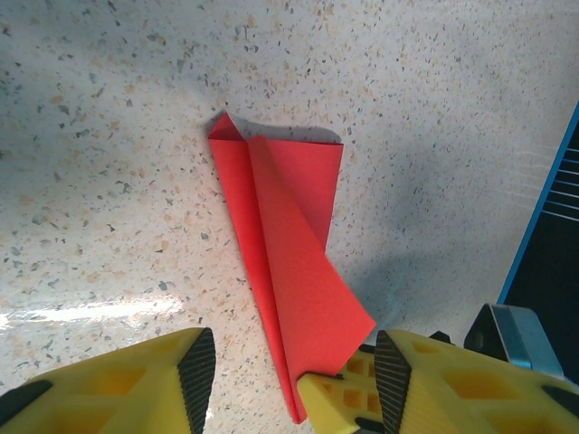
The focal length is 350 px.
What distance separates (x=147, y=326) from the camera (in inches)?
5.78

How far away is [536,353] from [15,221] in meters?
0.210

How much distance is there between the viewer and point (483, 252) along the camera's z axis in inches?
17.03

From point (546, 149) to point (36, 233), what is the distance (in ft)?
1.910

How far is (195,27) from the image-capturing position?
12.3 centimetres

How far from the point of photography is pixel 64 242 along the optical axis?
11.6 centimetres

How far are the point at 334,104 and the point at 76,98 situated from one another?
11.6cm

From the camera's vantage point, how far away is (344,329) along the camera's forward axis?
167mm

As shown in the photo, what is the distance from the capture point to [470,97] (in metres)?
0.279

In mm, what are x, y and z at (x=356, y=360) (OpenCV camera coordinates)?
(40, 86, 209)

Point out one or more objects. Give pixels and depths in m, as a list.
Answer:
- plane (289, 272): 0.161 m

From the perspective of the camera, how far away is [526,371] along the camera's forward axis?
68 millimetres

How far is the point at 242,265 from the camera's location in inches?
6.78

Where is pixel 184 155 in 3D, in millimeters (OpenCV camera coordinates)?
(-40, -24, 135)

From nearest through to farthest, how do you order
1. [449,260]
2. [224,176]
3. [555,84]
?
[224,176] → [449,260] → [555,84]

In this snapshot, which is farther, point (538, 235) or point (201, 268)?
point (538, 235)

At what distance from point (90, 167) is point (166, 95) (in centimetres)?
3.6

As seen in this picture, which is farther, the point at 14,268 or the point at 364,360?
the point at 364,360
